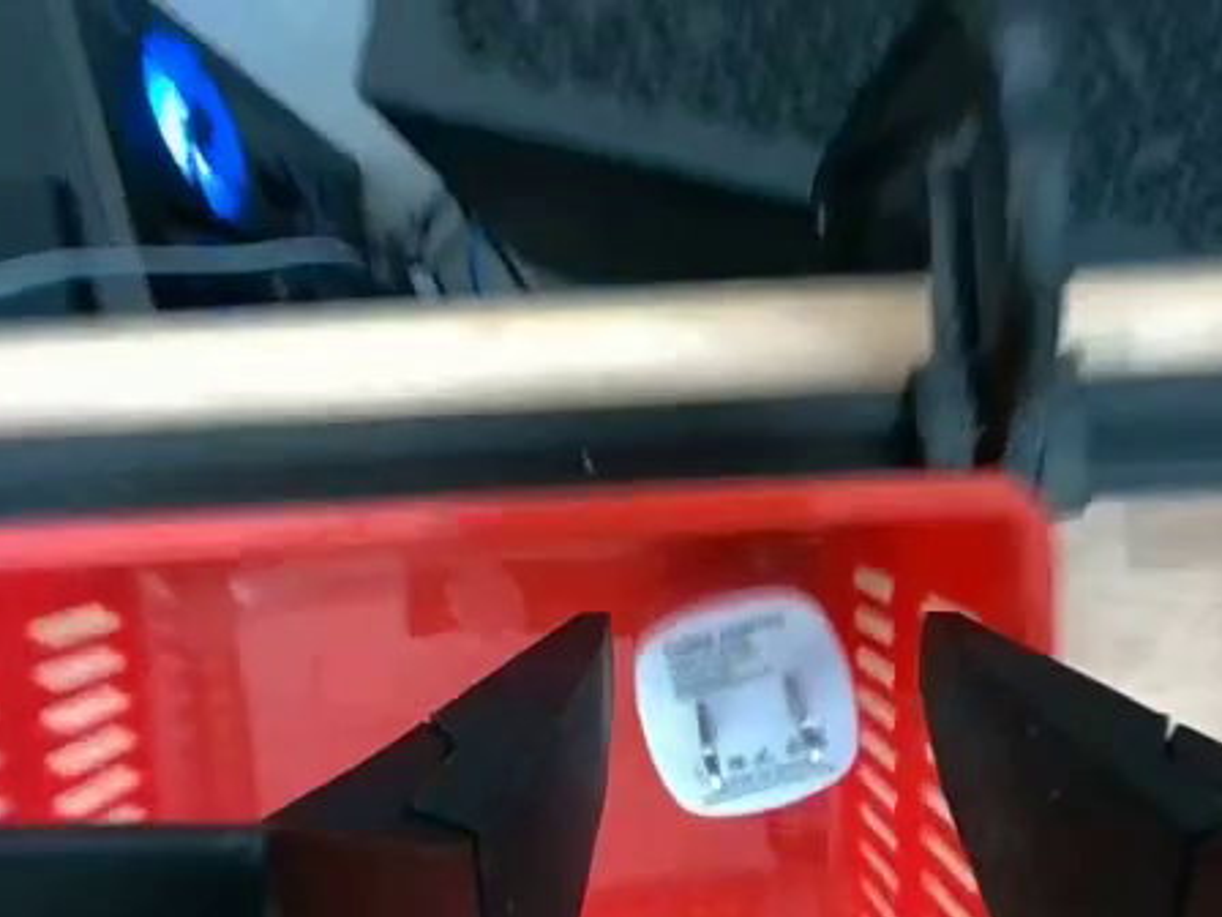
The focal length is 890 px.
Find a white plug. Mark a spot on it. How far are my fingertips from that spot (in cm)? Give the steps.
Where the fingertips would meet: at (768, 646), depth: about 10.9 cm
White plug: at (743, 708), depth: about 11.8 cm
Ahead = object depth - fingertip depth = 11.8 - 10.9 = 0.9 cm
Right of the fingertips: about -0.2 cm
Down from the fingertips: about 1.0 cm
Straight-line distance = sqrt(ahead^2 + right^2 + down^2) = sqrt(0.9^2 + (-0.2)^2 + 1.0^2) = 1.4 cm
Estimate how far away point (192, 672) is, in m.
0.153
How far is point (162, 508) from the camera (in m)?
0.134
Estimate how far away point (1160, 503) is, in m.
0.162
